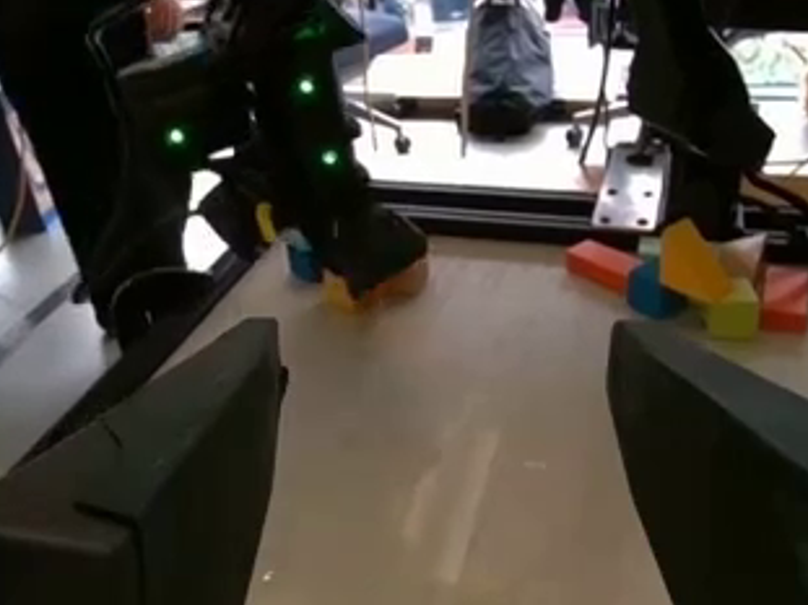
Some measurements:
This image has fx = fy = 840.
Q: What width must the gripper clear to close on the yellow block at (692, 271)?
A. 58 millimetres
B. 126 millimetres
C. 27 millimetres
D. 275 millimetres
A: A. 58 millimetres
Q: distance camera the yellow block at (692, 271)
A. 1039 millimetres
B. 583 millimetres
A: B. 583 millimetres
